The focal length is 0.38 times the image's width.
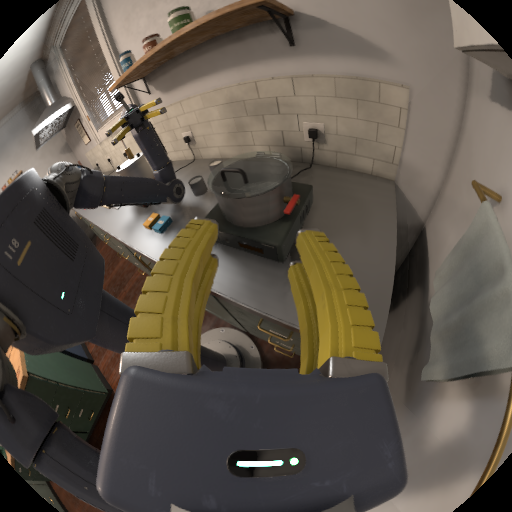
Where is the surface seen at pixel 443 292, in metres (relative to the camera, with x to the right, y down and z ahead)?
(0.394, 0.077, 0.268)

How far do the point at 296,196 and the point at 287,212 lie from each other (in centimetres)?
5.5

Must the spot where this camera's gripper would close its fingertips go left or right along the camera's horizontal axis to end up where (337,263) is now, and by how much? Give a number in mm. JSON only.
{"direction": "right", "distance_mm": 47}

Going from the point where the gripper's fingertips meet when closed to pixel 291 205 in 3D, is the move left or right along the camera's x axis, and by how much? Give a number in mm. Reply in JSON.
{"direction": "right", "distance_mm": 74}

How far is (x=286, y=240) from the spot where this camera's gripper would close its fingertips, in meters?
0.304

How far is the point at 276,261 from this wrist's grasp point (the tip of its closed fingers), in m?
0.332

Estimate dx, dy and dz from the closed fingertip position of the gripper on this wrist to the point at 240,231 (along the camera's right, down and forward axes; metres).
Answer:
(-0.037, -0.056, 0.320)

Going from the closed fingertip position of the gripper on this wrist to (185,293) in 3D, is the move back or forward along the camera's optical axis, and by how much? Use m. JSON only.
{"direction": "back", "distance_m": 0.069}

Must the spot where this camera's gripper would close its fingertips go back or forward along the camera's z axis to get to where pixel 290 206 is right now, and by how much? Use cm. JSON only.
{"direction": "forward", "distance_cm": 24.1}

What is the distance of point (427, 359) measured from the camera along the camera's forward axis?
33.5 cm

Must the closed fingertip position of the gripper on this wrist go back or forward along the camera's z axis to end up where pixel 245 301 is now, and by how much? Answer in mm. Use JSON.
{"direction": "forward", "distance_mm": 296}

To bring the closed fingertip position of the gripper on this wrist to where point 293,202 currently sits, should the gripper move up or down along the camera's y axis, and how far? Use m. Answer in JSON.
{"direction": "up", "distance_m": 0.110}

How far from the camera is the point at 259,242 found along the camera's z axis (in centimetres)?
44.3

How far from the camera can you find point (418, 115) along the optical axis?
351mm

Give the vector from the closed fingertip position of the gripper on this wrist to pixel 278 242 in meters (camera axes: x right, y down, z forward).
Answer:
(0.049, -0.026, 0.275)

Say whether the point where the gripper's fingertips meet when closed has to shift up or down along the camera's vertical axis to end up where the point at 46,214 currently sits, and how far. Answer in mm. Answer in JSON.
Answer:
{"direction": "up", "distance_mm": 76}

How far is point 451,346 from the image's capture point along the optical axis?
0.187 metres

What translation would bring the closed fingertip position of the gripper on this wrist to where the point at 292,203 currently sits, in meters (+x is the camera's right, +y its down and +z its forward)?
(0.077, -0.107, 0.246)

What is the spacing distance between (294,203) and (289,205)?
12 mm
